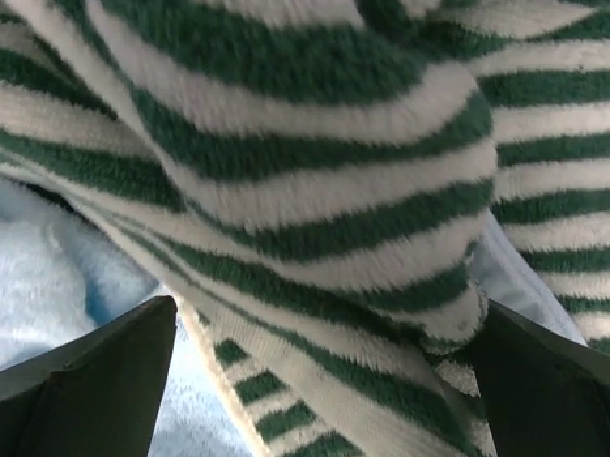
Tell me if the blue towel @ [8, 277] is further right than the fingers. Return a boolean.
false
